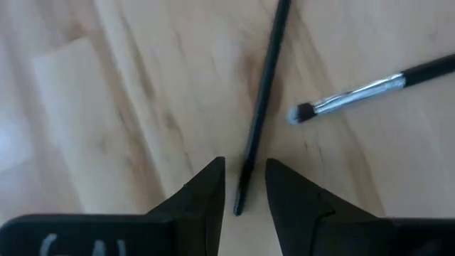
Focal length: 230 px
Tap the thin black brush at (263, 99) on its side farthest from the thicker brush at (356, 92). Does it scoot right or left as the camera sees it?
Right

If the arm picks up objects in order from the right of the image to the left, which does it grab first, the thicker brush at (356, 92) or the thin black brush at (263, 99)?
The thicker brush

